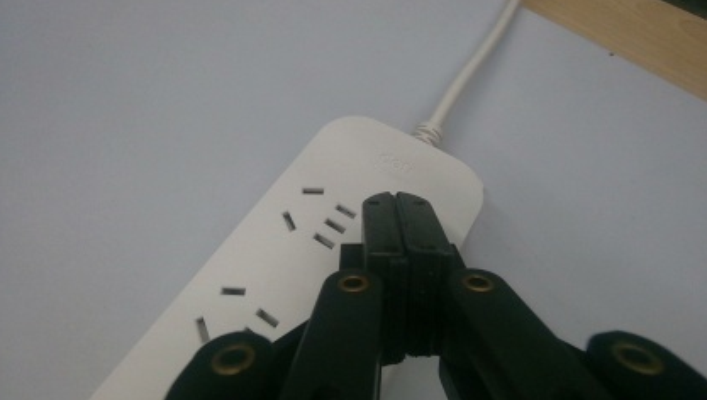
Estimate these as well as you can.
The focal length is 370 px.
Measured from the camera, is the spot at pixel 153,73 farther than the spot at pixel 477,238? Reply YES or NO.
YES
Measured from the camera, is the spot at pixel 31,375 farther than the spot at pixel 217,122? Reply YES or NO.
NO
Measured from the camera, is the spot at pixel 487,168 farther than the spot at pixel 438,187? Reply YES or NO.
YES
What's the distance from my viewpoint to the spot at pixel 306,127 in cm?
17.8 cm
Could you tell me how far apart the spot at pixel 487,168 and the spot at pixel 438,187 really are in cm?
5.1 cm
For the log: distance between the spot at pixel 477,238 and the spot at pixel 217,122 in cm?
13.3 cm
